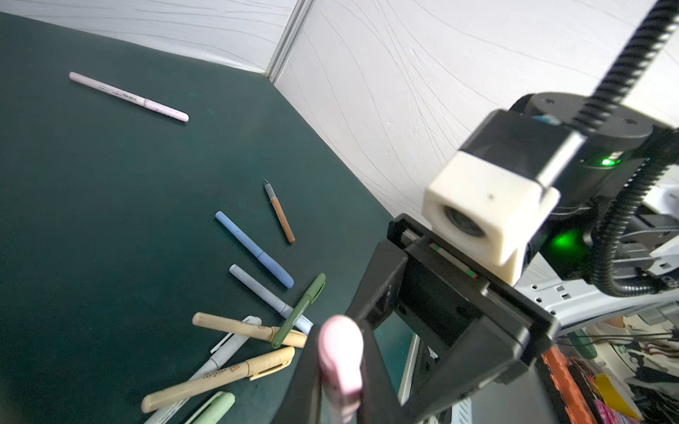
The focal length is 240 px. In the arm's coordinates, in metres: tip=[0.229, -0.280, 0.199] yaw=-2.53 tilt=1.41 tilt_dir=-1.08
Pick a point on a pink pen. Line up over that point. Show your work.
Pink pen: pixel (340, 337)
Where the gripper would land: (332, 340)
Gap right in the picture ~ -0.011 m, after correcting for the viewing angle (in raw pixels, the point is right of the landing spot)
Gap up in the picture ~ -0.009 m
Picture right, in the arm's axes = (cos(yaw), sin(yaw)) = (cos(-2.53), sin(-2.53)) = (-0.819, -0.574)
Picture up, in the arm's axes = (-sin(yaw), cos(yaw)) = (0.574, -0.819)
Move = gap right * picture right + gap up * picture up = -0.011 * (-0.819, -0.574) + (-0.009) * (0.574, -0.819) = (0.004, 0.014) m
Goal = tip + move = (0.229, -0.280) + (0.004, 0.014) = (0.233, -0.266) m
Length of the move = sqrt(0.004**2 + 0.014**2) = 0.015 m
Already lined up (within 0.02 m)? 0.015 < 0.02, so yes
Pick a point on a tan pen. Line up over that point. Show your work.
Tan pen: pixel (262, 365)
Where the gripper would land: (332, 340)
Gap right in the picture ~ 0.041 m, after correcting for the viewing angle (in raw pixels, the point is left of the landing spot)
Gap up in the picture ~ 0.051 m, after correcting for the viewing angle (in raw pixels, the point is below the landing spot)
Picture right, in the arm's axes = (cos(yaw), sin(yaw)) = (cos(-2.53), sin(-2.53)) = (-0.819, -0.574)
Picture up, in the arm's axes = (-sin(yaw), cos(yaw)) = (0.574, -0.819)
Move = gap right * picture right + gap up * picture up = 0.041 * (-0.819, -0.574) + 0.051 * (0.574, -0.819) = (-0.004, -0.065) m
Goal = tip + move = (0.229, -0.280) + (-0.004, -0.065) = (0.225, -0.345) m
Length of the move = sqrt((-0.004)**2 + (-0.065)**2) = 0.065 m
Already lined up (within 0.02 m)? 0.065 >= 0.02, so no
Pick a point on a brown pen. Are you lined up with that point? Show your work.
Brown pen: pixel (267, 186)
Where the gripper would land: (332, 340)
Gap right in the picture ~ -0.011 m
Gap up in the picture ~ 0.305 m
Picture right, in the arm's axes = (cos(yaw), sin(yaw)) = (cos(-2.53), sin(-2.53)) = (-0.819, -0.574)
Picture up, in the arm's axes = (-sin(yaw), cos(yaw)) = (0.574, -0.819)
Move = gap right * picture right + gap up * picture up = -0.011 * (-0.819, -0.574) + 0.305 * (0.574, -0.819) = (0.184, -0.243) m
Goal = tip + move = (0.229, -0.280) + (0.184, -0.243) = (0.413, -0.523) m
Length of the move = sqrt(0.184**2 + (-0.243)**2) = 0.305 m
Lined up (within 0.02 m)? 0.305 >= 0.02, so no
